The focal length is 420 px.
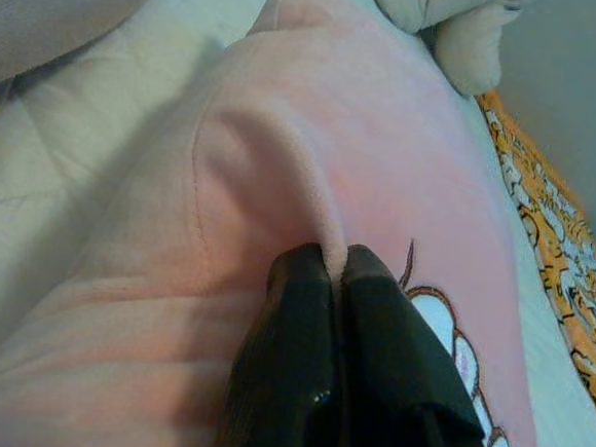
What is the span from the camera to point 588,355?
0.737 m

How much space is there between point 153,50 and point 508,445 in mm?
311

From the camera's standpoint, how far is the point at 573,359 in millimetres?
709

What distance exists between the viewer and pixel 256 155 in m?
0.108

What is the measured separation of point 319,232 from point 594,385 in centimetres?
83.3

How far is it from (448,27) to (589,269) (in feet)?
2.324

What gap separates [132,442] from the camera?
0.070 meters

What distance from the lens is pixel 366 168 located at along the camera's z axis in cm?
13.2

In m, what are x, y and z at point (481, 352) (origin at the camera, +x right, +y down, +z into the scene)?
(0.056, 0.039, 0.127)

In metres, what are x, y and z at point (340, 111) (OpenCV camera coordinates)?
(0.015, -0.039, 0.147)

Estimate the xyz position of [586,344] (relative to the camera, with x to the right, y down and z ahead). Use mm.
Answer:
(519, 219, 753)

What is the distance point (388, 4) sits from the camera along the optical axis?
851 millimetres

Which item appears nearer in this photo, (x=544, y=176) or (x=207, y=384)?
(x=207, y=384)

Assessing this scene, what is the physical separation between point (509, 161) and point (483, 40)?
11.21 inches

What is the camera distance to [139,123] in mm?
264

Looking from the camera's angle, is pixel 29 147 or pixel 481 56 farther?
pixel 481 56

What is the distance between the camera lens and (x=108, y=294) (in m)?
0.104

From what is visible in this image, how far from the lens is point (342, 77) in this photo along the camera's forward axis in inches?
6.68

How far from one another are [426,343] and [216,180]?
0.069 m

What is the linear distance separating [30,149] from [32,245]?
0.181 feet

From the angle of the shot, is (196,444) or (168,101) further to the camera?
(168,101)

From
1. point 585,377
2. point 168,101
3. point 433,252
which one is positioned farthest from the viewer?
point 585,377

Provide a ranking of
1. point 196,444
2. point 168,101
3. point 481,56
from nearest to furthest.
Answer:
point 196,444 → point 168,101 → point 481,56
